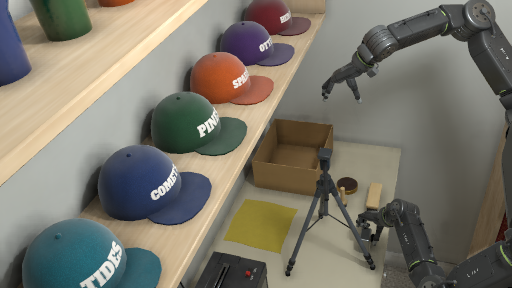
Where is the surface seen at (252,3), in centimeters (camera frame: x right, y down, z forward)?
(-1.2, -49.0, 154.7)

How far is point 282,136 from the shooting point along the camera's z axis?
1992mm

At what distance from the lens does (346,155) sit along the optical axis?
1.912 m

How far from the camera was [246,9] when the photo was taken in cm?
165.3

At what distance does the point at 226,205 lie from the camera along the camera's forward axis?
170.4 cm

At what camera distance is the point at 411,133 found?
6.110ft

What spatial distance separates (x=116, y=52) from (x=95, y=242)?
344 mm

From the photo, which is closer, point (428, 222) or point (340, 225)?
point (340, 225)

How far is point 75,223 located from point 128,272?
0.415 ft

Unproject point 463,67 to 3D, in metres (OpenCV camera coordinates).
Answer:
(0.758, -0.280, 1.620)

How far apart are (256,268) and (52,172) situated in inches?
25.49

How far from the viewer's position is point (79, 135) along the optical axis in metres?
0.903

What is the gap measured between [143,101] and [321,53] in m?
0.904

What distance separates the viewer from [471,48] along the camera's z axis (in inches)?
48.37

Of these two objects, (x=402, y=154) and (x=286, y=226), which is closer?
(x=286, y=226)

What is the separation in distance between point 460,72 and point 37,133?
1.556 metres

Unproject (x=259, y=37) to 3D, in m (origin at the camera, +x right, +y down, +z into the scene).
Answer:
(0.011, -0.327, 1.360)

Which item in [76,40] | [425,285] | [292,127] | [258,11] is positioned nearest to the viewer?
[76,40]

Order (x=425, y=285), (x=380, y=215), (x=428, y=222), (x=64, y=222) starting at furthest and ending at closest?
(x=428, y=222) → (x=380, y=215) → (x=425, y=285) → (x=64, y=222)

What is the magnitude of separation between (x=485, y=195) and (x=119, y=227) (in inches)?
63.57

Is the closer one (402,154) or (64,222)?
(64,222)

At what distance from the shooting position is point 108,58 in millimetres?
568

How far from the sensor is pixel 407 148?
6.281ft
